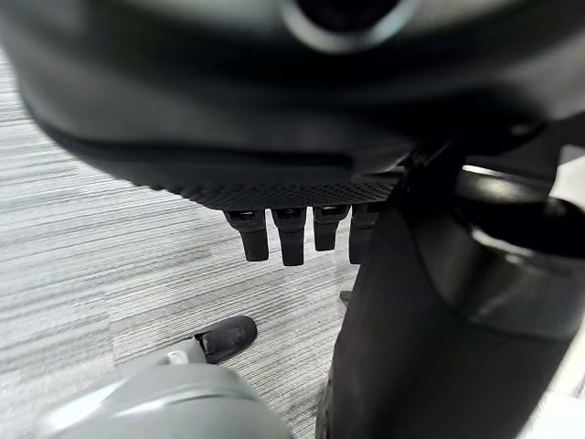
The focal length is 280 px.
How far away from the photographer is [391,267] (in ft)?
0.227

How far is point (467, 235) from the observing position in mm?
52

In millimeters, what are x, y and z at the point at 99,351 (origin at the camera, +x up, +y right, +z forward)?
(-195, -333, 445)

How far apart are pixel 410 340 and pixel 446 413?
0.071 ft

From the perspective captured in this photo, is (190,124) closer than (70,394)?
Yes

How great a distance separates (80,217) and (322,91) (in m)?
0.598

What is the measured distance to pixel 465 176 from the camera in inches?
2.37

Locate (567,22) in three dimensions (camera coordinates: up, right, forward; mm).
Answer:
(32, 41, 42)

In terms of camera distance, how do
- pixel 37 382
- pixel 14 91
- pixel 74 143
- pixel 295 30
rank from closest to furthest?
pixel 295 30, pixel 74 143, pixel 37 382, pixel 14 91

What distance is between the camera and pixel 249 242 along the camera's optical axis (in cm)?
16.6

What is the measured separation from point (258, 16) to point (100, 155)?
5.1 cm

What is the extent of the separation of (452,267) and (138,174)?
0.262 ft

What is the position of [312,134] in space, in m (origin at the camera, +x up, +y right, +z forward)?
(0.021, 0.001, 0.060)

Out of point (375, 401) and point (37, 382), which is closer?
point (375, 401)

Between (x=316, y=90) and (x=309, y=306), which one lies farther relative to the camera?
(x=309, y=306)

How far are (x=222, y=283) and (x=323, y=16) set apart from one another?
1.740 feet

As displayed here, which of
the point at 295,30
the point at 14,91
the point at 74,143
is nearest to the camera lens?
the point at 295,30

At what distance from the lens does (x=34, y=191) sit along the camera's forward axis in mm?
483

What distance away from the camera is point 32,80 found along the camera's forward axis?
52 mm

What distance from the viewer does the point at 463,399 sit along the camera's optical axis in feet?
0.211

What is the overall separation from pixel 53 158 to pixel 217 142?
2.089ft

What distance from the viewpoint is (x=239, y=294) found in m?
0.533

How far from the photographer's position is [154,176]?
7.6cm
